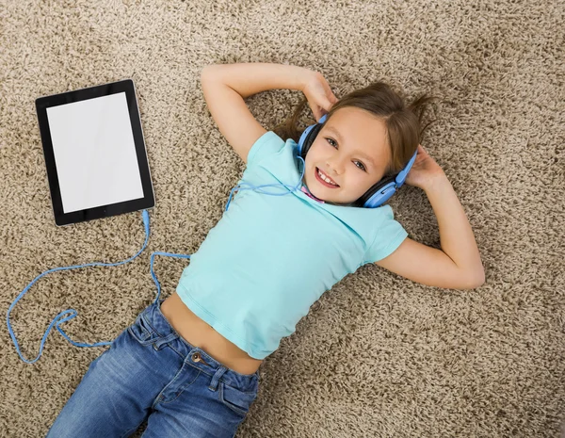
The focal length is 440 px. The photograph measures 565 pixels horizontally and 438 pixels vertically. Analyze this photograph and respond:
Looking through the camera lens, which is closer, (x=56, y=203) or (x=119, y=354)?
(x=119, y=354)

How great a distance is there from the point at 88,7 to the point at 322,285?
0.88m

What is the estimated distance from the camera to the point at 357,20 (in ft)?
3.36

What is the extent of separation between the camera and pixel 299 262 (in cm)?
83

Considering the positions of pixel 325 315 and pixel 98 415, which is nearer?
pixel 98 415

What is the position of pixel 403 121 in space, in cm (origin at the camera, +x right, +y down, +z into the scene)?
(23, -18, 83)

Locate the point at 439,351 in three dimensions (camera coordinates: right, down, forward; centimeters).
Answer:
(36, 30, 100)

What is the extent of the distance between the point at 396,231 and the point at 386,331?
263 millimetres

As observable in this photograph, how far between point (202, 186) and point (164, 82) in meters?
0.27

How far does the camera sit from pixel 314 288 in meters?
0.86

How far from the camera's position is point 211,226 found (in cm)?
104

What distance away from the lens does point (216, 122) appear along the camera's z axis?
99cm

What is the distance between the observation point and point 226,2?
104cm

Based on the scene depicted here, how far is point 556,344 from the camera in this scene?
976mm

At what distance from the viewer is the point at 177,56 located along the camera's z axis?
1.05m

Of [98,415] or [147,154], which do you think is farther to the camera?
[147,154]

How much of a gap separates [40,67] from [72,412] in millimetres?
796

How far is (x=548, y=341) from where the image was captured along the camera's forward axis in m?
0.98

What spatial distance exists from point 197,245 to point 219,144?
246 mm

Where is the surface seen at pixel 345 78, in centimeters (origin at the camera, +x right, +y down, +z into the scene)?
(15, -33, 103)

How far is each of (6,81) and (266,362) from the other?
926 mm
